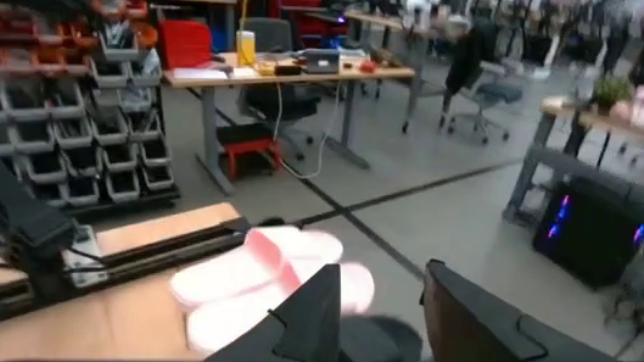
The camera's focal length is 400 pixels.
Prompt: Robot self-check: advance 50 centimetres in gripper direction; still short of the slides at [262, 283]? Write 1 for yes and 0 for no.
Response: 0

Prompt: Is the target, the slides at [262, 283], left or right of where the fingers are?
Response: Left

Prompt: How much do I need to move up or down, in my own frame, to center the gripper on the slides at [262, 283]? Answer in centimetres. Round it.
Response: Down by 22 centimetres

